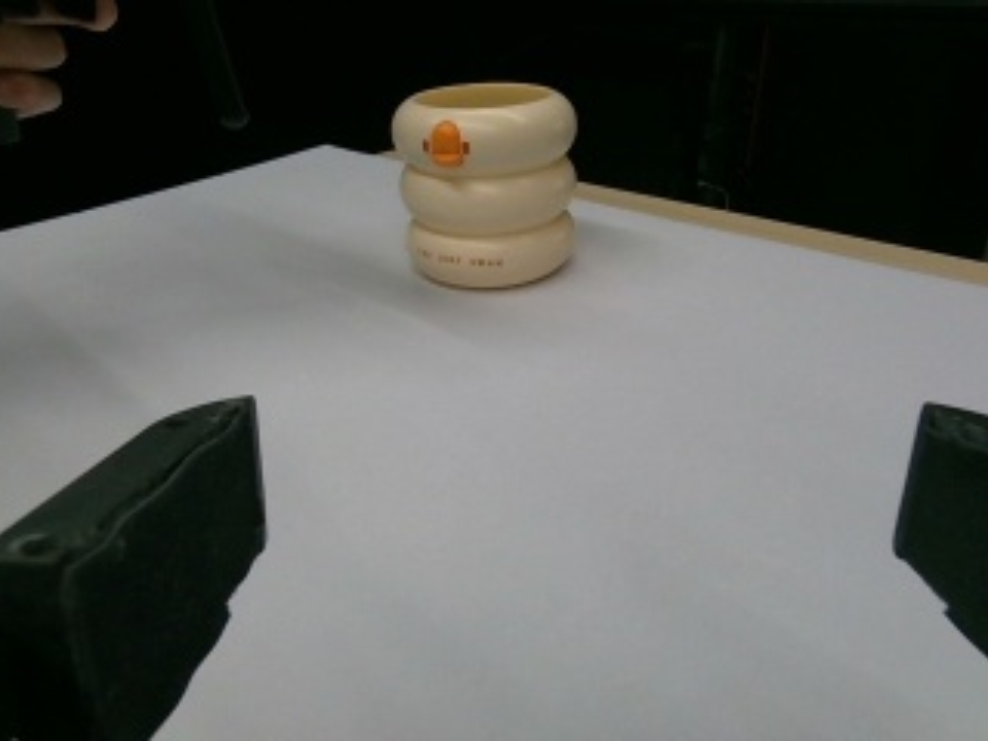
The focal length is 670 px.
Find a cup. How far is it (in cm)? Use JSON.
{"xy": [483, 134], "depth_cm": 33.7}
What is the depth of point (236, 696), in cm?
18.1
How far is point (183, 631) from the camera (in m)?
0.069
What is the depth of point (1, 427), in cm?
29.6
